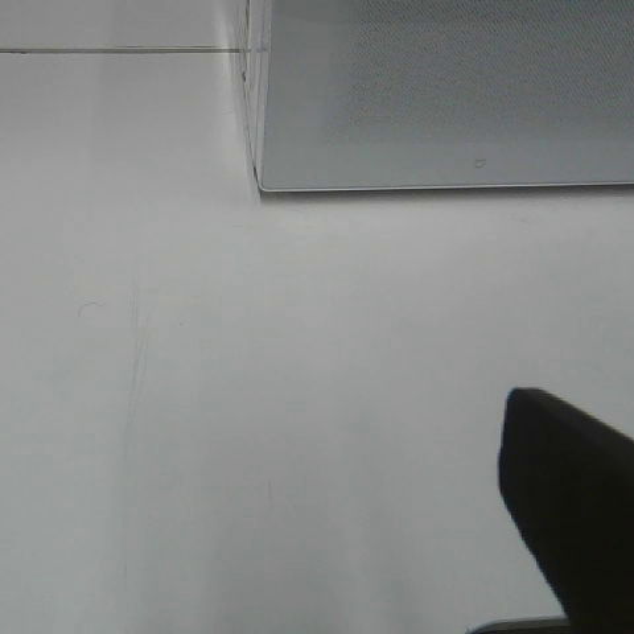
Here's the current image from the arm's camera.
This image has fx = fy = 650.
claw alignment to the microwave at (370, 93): 98 millimetres to the right, then 37 millimetres up
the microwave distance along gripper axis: 380 millimetres
